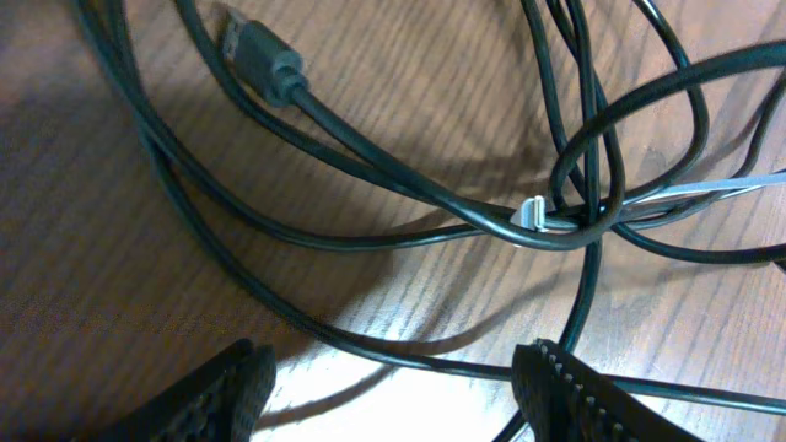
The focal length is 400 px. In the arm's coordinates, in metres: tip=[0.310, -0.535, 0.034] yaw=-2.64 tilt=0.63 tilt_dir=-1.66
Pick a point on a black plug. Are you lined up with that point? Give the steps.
Black plug: pixel (265, 62)
Where the gripper would land, going straight down: (353, 334)
Offset right in the image ≈ -0.030 m
Offset up in the image ≈ 0.077 m
Image right, in the arm's axes = (cos(yaw), sin(yaw)) = (cos(-2.64), sin(-2.64)) = (-0.877, -0.481)
Image up, in the arm's axes = (-sin(yaw), cos(yaw)) = (0.481, -0.877)
Move = offset right * image right + offset up * image up = -0.030 * (-0.877, -0.481) + 0.077 * (0.481, -0.877) = (0.063, -0.053) m
New position = tip + move = (0.310, -0.535) + (0.063, -0.053) = (0.373, -0.588) m
Distance to move = sqrt(0.063^2 + (-0.053)^2) = 0.082 m
Lined up (within 0.02 m)? 0.082 >= 0.02, so no
